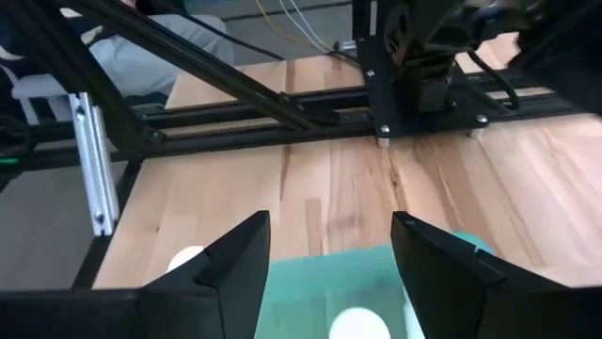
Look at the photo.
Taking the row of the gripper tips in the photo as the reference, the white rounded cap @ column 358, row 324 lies below it.
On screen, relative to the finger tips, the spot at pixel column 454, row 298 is lower.
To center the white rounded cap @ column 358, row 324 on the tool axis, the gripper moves 2.0 cm right and 9.4 cm down.
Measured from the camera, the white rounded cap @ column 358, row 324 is 18.2 cm away.
